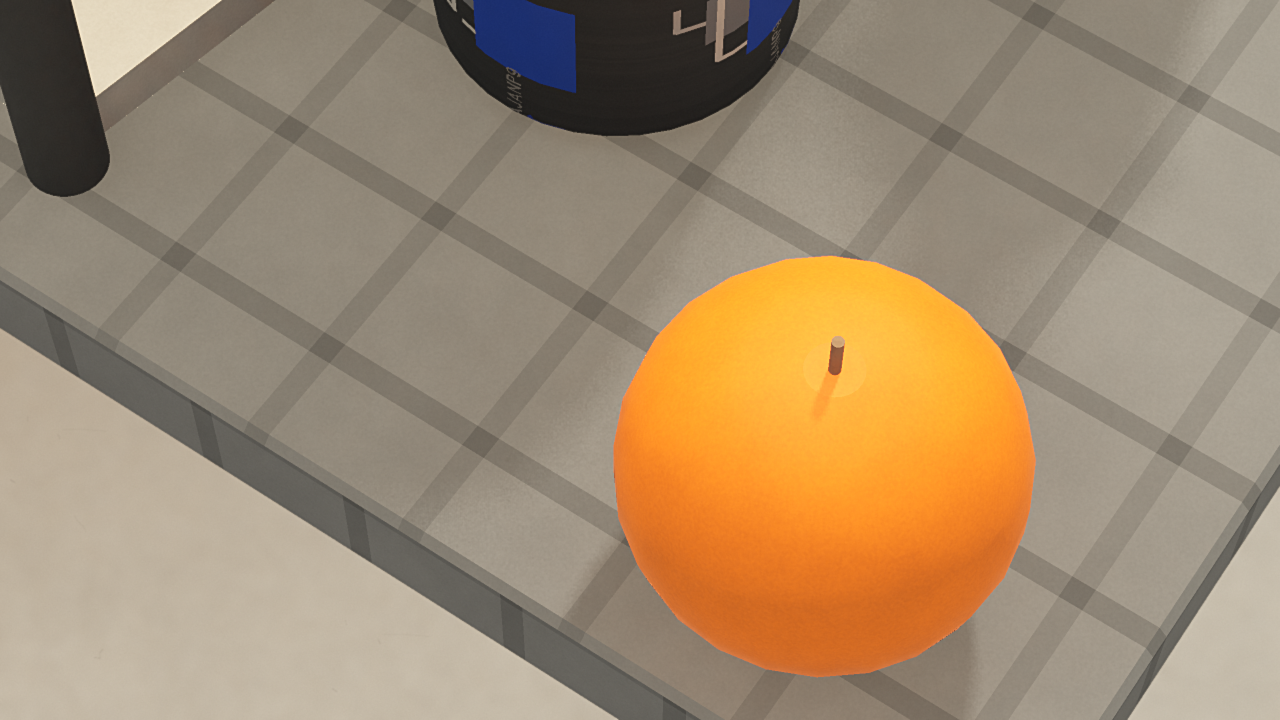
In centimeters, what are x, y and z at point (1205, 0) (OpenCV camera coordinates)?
(12.9, -8.2, 71.3)

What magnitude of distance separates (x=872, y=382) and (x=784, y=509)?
0.095 feet

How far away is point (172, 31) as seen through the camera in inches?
27.16

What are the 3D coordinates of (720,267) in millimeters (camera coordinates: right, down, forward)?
(17, -20, 677)

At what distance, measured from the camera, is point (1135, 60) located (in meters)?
0.705

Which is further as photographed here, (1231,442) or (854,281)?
(1231,442)

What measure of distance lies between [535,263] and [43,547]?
1036 mm

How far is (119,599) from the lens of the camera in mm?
1648

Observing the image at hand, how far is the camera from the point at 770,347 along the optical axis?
1.906ft

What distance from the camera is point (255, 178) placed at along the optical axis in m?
0.687

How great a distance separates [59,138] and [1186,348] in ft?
0.802

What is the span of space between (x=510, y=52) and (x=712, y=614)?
14.6 centimetres

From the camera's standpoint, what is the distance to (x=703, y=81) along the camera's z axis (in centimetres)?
67.6

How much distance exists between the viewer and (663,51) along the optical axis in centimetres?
66.1

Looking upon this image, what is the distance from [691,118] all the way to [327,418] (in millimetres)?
105

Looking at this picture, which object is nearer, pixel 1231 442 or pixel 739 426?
pixel 739 426

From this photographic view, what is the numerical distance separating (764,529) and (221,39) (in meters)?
0.205

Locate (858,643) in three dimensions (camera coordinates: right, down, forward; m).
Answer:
(0.041, 0.053, 0.585)

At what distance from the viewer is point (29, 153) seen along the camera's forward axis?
0.673 metres

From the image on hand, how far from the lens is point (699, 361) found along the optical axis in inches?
23.04

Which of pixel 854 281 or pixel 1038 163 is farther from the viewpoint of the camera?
pixel 1038 163
